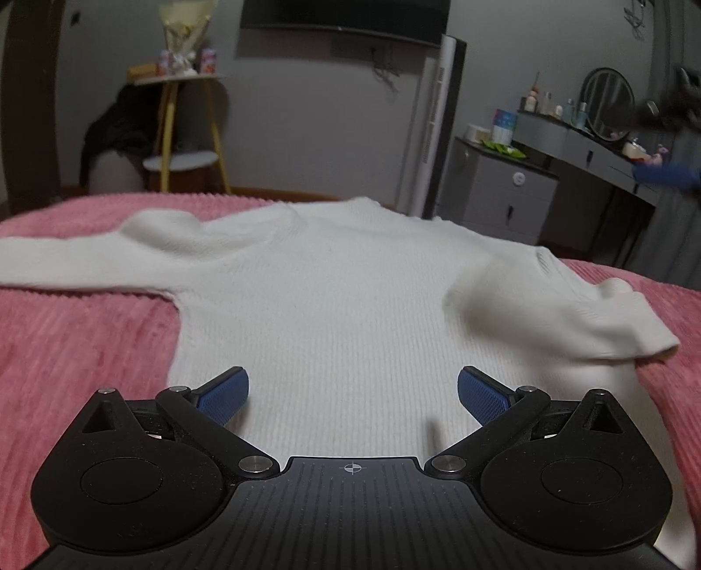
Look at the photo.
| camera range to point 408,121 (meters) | 1.52 |
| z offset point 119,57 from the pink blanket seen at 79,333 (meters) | 1.00 |
